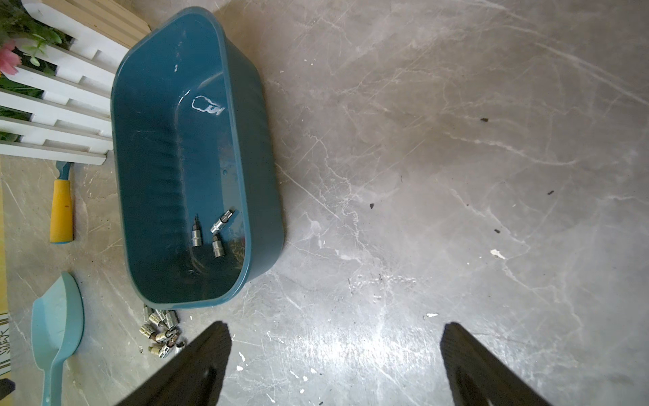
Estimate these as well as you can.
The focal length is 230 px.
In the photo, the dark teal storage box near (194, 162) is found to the left of the gripper.
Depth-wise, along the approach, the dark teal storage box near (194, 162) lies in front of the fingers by 22 centimeters.
